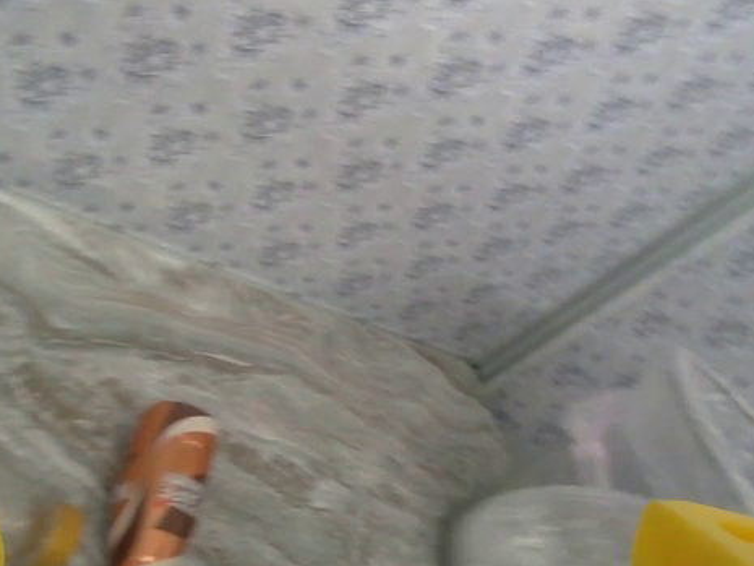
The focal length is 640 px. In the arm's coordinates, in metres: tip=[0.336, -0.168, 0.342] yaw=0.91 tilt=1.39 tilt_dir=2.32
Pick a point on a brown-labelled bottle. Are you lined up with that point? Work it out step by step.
Brown-labelled bottle: pixel (156, 500)
Spot straight below the gripper: below the picture
Offset right in the picture ≈ 0.092 m
Offset up in the picture ≈ 0.178 m
Picture right, in the arm's axes = (cos(yaw), sin(yaw)) = (cos(0.91), sin(0.91)) = (0.614, 0.790)
Picture up, in the arm's axes = (-sin(yaw), cos(yaw)) = (-0.790, 0.614)
Move = offset right × picture right + offset up × picture up = 0.092 × (0.614, 0.790) + 0.178 × (-0.790, 0.614) = (-0.084, 0.182) m
New position = tip + move = (0.336, -0.168) + (-0.084, 0.182) = (0.252, 0.014) m
Length of the move = √((-0.084)² + 0.182²) = 0.200 m
Lined up (within 0.02 m)? 0.200 ≥ 0.02, so no
